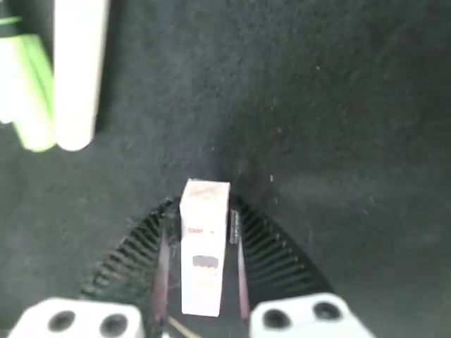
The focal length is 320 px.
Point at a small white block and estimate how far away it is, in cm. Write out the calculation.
Location: (204, 257)
Edges: (181, 246), (224, 249)
Span in pixels = sqrt((224 - 181)**2 + (249 - 246)**2) = 43 px
Physical span ~ 1.7 cm
Depth = focal length * physical span / span in pixels = 320 * 1.7 / 43 = 12.7 cm
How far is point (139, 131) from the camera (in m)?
0.12
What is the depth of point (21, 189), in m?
0.15
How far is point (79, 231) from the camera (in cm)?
16.0
